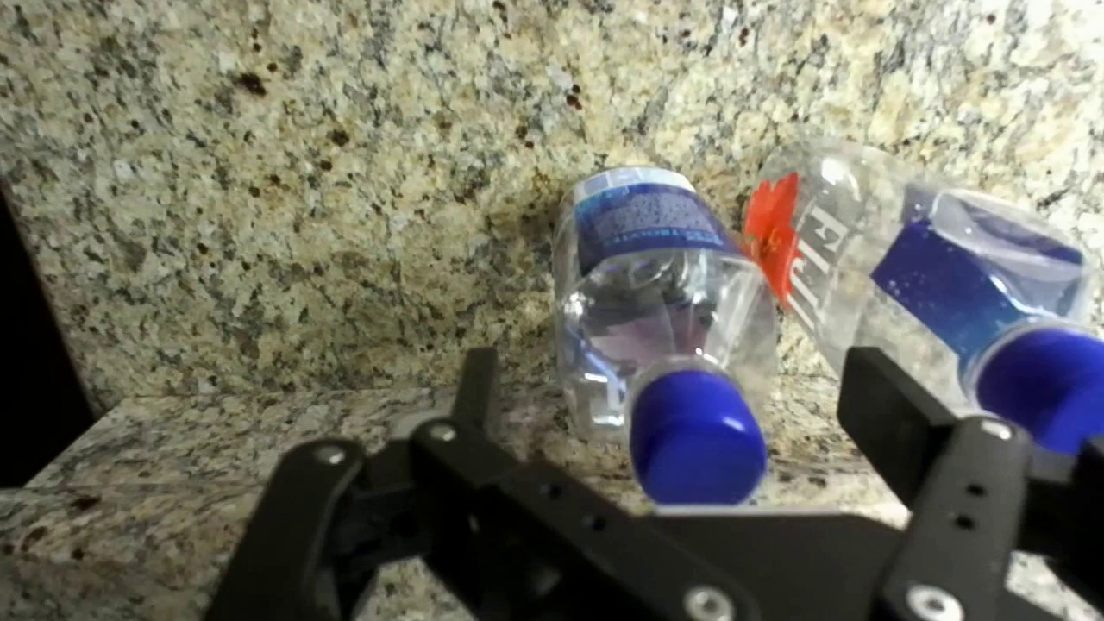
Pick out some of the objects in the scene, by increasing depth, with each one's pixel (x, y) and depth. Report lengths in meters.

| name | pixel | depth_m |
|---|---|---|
| clear plastic water bottle | [985, 303] | 0.160 |
| clear plastic water bottle | [666, 330] | 0.179 |

